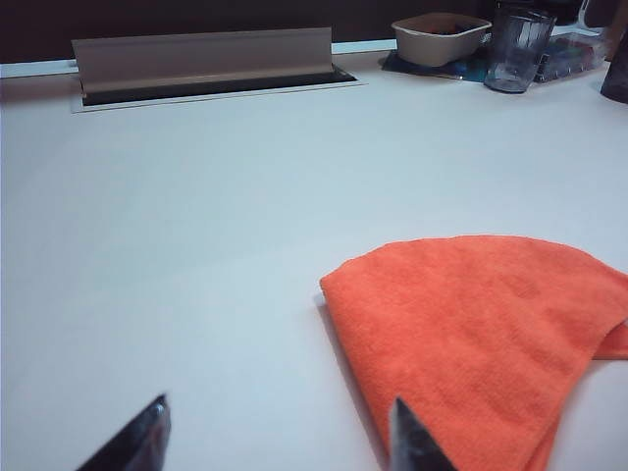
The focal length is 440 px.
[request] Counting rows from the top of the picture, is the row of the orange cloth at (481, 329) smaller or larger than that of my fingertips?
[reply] smaller
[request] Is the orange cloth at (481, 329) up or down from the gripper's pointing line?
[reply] down
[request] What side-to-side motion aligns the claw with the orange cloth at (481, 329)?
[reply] right by 9.7 centimeters
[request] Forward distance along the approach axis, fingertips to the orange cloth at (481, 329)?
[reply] 13.0 centimeters
